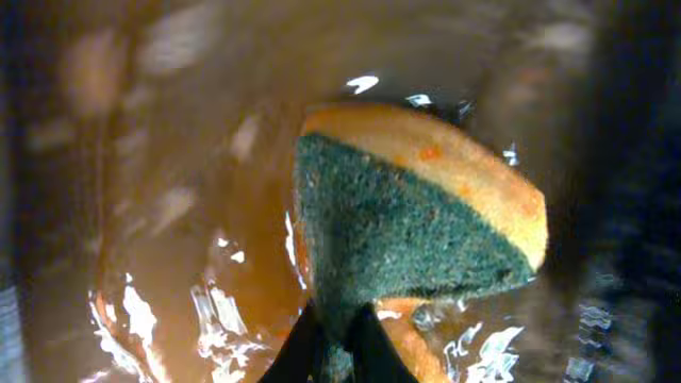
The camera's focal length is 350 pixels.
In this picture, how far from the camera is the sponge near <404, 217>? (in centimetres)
8.3 centimetres from the camera.
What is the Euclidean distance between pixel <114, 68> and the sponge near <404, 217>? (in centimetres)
Straight line: 8.1 centimetres.
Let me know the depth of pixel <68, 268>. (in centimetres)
9.8 centimetres or so.
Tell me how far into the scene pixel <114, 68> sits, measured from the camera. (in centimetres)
Looks like 8.5 centimetres.
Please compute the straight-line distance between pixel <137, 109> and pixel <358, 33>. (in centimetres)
About 5.9 centimetres.
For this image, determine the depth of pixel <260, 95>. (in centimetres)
Maybe 8.5 centimetres.
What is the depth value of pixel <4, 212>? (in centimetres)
It's roughly 9.2 centimetres from the lens.
